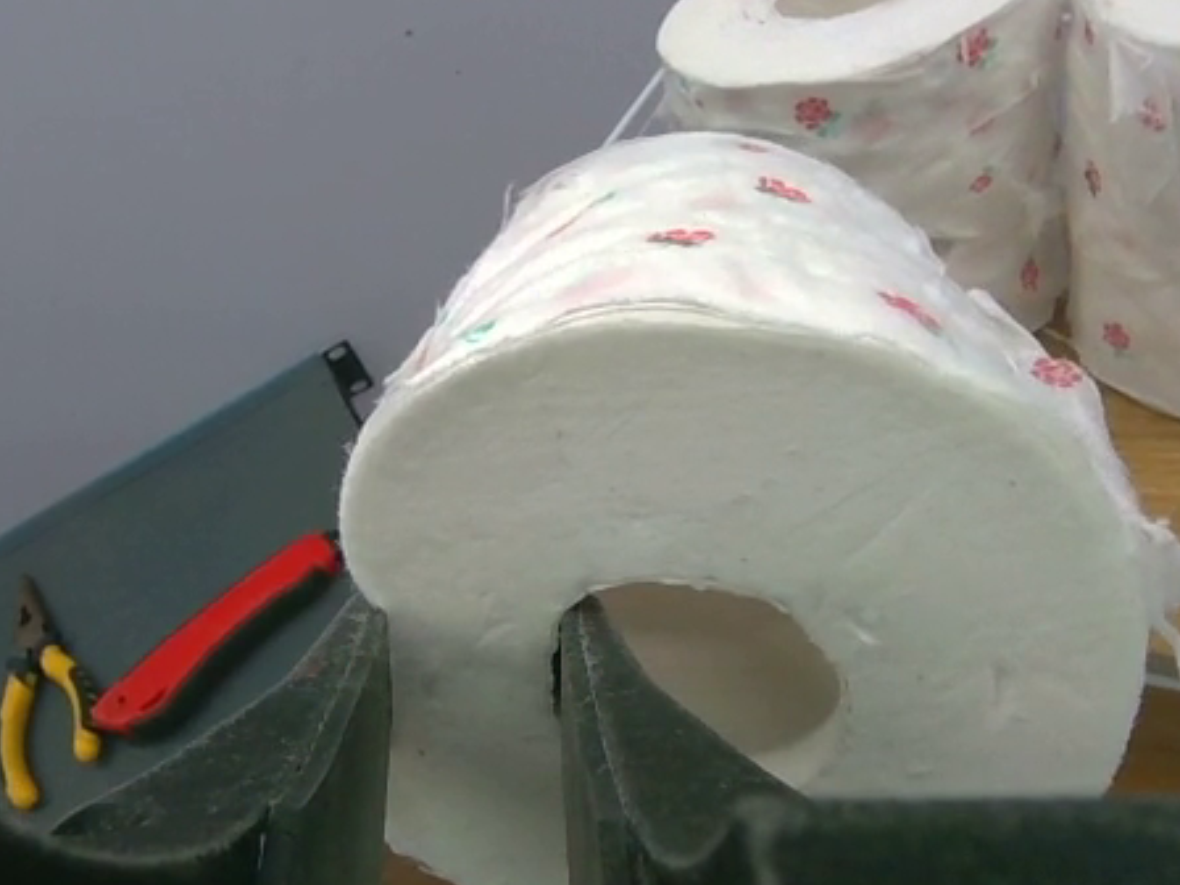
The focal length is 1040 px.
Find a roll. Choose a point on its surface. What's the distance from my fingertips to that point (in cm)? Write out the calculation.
Where the fingertips would meet: at (483, 619), depth ≈ 14.9 cm
Roll: at (883, 40), depth ≈ 26.7 cm
Forward = object depth − fingertip depth = 26.7 − 14.9 = 11.8 cm
Right of the fingertips ≈ 9.9 cm
Down from the fingertips ≈ -13.4 cm
Straight-line distance = √(forward² + right² + down²) = √(11.8² + 9.9² + (-13.4)²) = 20.4 cm
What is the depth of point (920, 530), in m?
0.12
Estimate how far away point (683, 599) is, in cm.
14.4
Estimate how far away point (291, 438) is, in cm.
62.6
